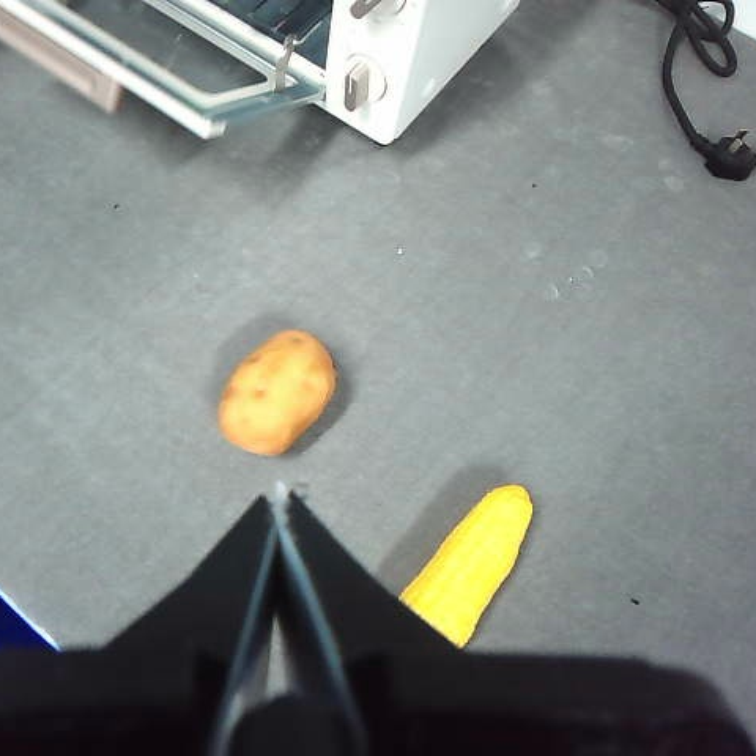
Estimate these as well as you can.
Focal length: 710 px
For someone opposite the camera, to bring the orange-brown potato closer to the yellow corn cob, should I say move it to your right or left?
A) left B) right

A

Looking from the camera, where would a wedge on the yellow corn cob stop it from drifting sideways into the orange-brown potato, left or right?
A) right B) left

B

